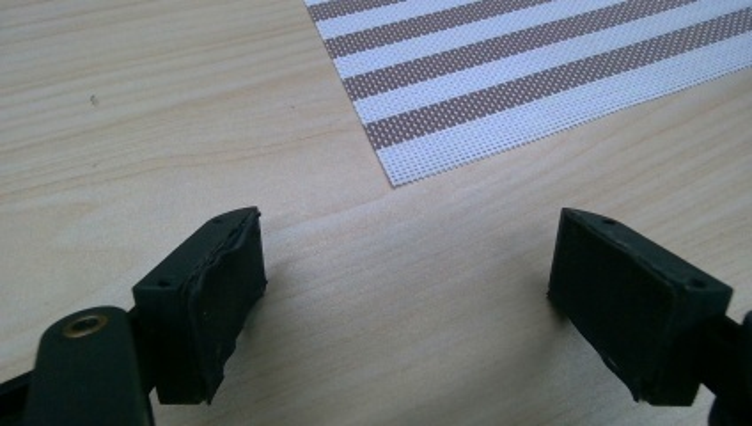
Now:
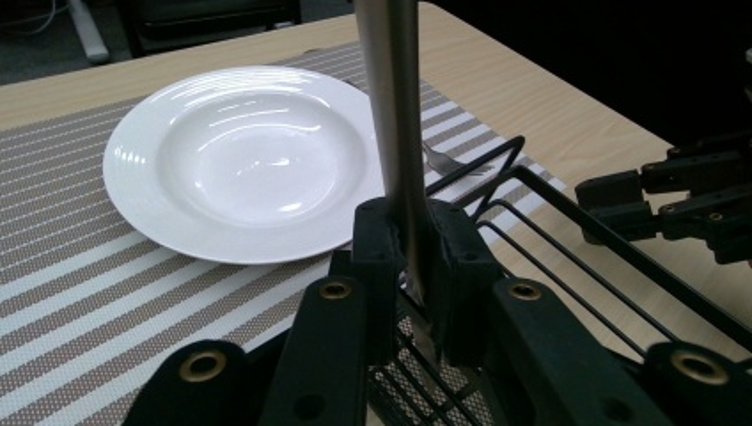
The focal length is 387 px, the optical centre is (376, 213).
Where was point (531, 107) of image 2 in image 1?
out of view
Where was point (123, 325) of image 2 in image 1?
out of view
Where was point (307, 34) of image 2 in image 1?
out of view
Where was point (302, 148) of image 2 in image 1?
out of view
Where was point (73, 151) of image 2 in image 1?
out of view
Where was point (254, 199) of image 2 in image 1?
out of view
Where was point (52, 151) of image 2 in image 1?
out of view
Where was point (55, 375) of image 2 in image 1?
out of view
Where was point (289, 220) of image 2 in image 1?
out of view
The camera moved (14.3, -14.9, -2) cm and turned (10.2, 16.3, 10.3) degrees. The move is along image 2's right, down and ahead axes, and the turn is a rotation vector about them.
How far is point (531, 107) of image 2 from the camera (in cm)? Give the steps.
Same point in image 1: out of view, so can't triangulate
Depth by eye ~ 43.2 cm
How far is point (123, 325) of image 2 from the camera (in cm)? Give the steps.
Same point in image 1: out of view, so can't triangulate
Depth by eye ~ 22.1 cm
